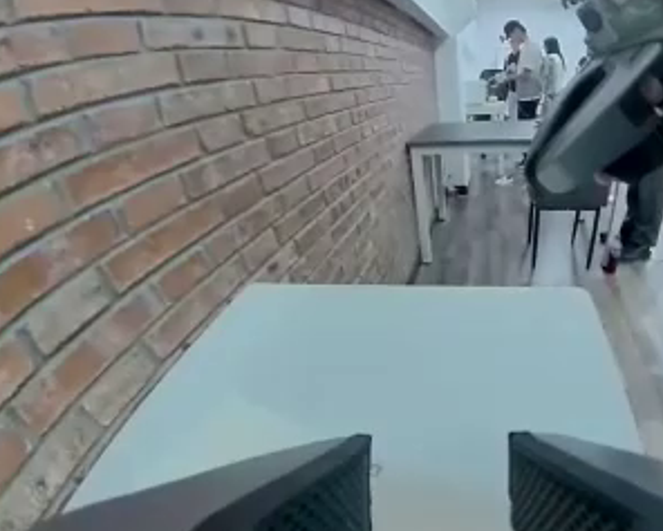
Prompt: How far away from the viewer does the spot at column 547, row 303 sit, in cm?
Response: 41.0 centimetres.

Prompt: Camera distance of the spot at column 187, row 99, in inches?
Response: Its depth is about 21.1 inches.

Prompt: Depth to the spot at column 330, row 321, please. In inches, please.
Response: 20.4 inches from the camera.

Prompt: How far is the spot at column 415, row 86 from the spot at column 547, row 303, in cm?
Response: Around 194.1 centimetres, point to point.

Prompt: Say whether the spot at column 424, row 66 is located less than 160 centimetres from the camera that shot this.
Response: No.

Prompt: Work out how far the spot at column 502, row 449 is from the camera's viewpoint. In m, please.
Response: Approximately 0.270 metres.

